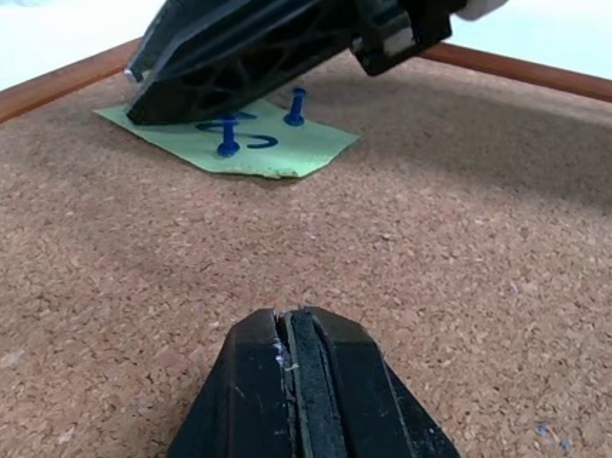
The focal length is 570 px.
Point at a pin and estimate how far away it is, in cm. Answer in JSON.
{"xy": [294, 119], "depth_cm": 20.1}
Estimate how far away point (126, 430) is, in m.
0.106
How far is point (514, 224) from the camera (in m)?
0.157
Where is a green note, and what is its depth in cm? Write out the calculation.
Pixel: (307, 147)
Opposite edges: (122, 126), (346, 146)
Size in the image = √((346 - 122)² + (146 - 126)²) = 225 px
Real size ≈ 7.8 cm
Depth = focal length × real size / size in the image = 570 × 7.8 / 225 = 19.8 cm
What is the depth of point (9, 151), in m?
0.185
